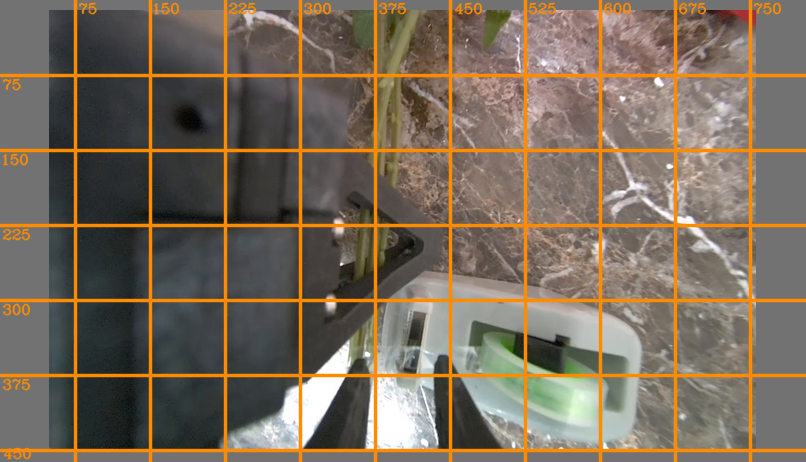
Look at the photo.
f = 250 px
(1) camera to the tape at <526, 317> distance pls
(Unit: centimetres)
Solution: Along the camera's viewing axis, the tape at <526, 317> is 11.5 cm out.
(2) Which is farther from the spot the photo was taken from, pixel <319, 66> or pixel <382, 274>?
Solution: Of pixel <319, 66> and pixel <382, 274>, the camera is farther from pixel <319, 66>.
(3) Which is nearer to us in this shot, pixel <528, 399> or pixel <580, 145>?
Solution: Comparing pixel <528, 399> and pixel <580, 145>, the smaller distance from the camera belongs to pixel <528, 399>.
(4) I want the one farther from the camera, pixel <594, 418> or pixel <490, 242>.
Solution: Given pixel <594, 418> and pixel <490, 242>, the farther one from the lens is pixel <490, 242>.
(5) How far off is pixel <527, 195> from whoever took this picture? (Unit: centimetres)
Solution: In this image, the depth of pixel <527, 195> is roughly 16.3 cm.
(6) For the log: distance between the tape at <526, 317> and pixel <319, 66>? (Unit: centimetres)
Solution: The segment joining the tape at <526, 317> and pixel <319, 66> has a length of 17.8 cm.
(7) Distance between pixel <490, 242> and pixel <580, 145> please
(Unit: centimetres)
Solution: The segment joining pixel <490, 242> and pixel <580, 145> has a length of 8.9 cm.
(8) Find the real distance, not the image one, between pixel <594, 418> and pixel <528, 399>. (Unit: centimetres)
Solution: The real-world distance between pixel <594, 418> and pixel <528, 399> is approximately 2.6 cm.
